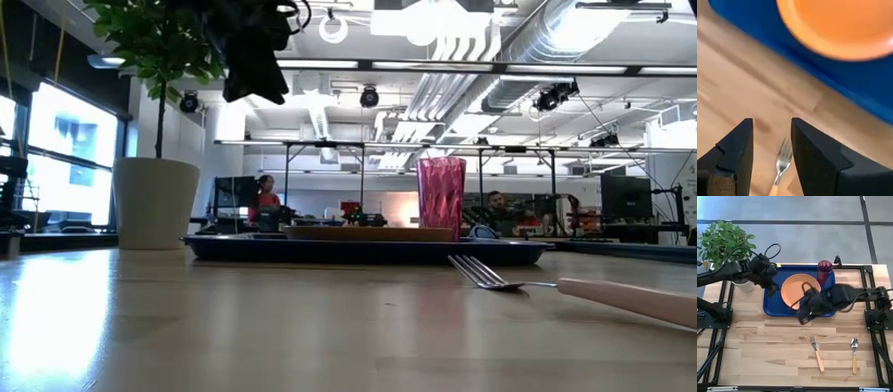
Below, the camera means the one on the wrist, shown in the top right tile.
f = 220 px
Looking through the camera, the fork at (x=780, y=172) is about 39.5 centimeters away.
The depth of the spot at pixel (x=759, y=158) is 39.6 centimeters.
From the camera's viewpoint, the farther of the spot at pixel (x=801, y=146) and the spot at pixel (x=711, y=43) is the spot at pixel (x=711, y=43).
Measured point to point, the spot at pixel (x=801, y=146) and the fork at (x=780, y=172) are 32.5 centimeters apart.
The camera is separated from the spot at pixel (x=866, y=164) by 6.8 centimeters.
